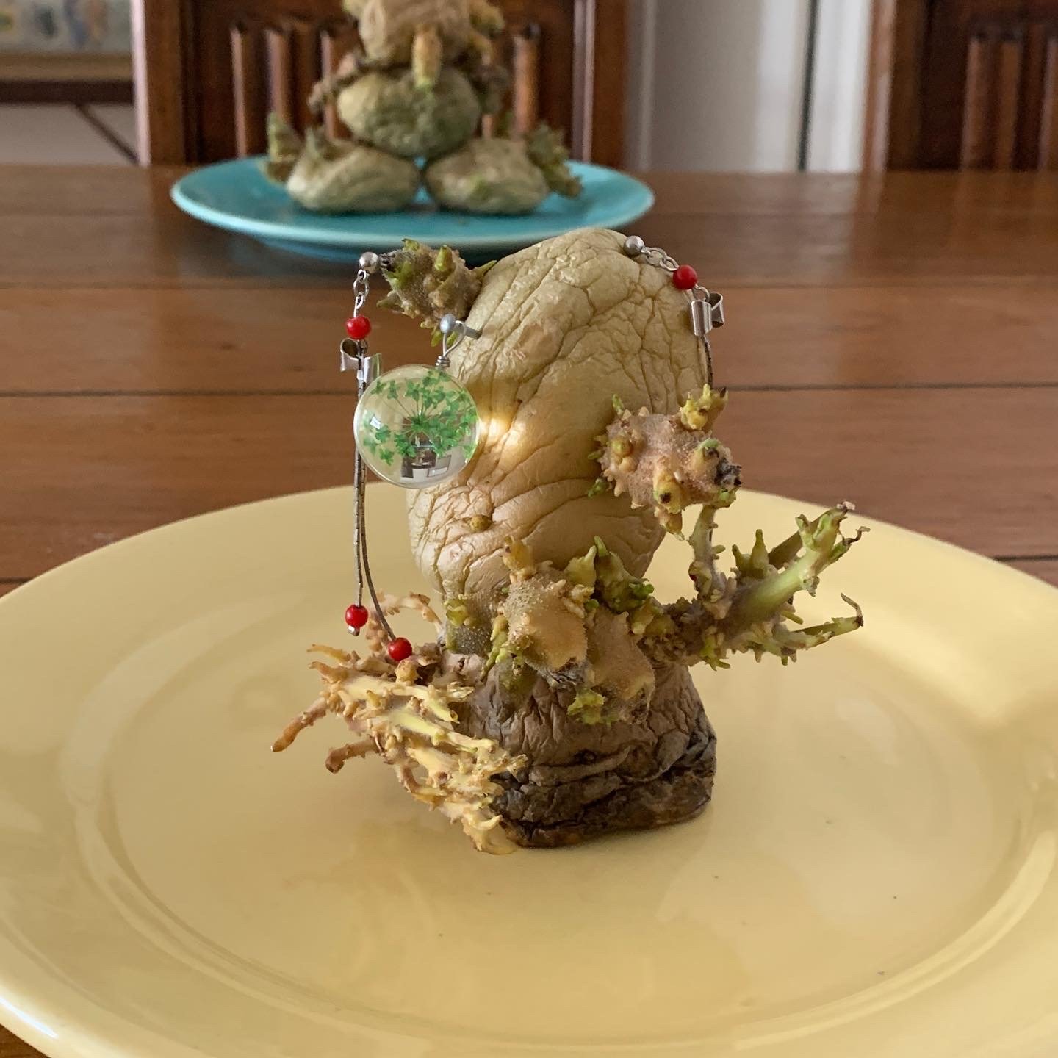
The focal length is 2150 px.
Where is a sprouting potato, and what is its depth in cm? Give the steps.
Location: (572, 560)
Edges: (551, 843), (594, 230)
Size in pixels = √((594 − 551)² + (843 − 230)²) = 615 px
Actual size ≈ 12.8 cm
Depth = focal length × actual size ÷ size in pixels = 2150 × 12.8 ÷ 615 = 44.7 cm
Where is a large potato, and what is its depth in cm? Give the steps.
Location: (555, 408)
Edges: (478, 591), (621, 236)
Size in pixels = √((621 − 478)² + (591 − 236)²) = 383 px
Actual size ≈ 7.9 cm
Depth = focal length × actual size ÷ size in pixels = 2150 × 7.9 ÷ 383 = 44.3 cm
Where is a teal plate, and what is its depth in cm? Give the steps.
Location: (384, 230)
Edges: (173, 200), (638, 217)
Size in pixels = √((638 − 173)² + (217 − 200)²) = 465 px
Actual size ≈ 20.5 cm
Depth = focal length × actual size ÷ size in pixels = 2150 × 20.5 ÷ 465 = 94.8 cm
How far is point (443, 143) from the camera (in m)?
0.923
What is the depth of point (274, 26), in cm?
118.1
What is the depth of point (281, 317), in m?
0.832
